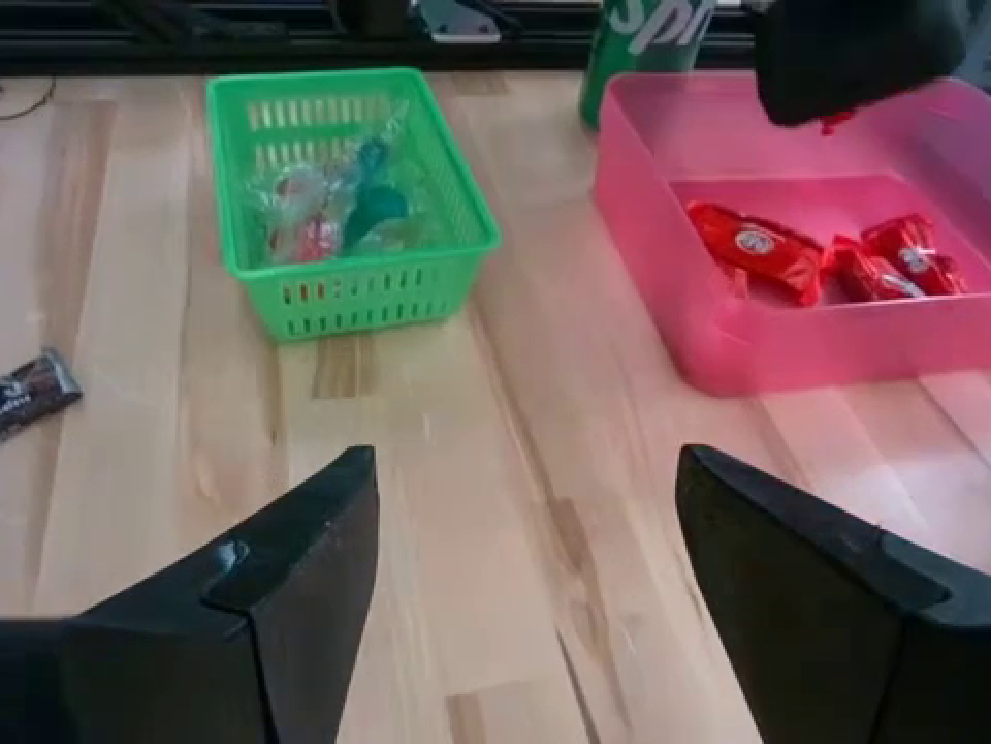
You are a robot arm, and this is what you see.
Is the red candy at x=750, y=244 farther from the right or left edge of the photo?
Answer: Left.
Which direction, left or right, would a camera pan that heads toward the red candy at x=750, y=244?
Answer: Right.
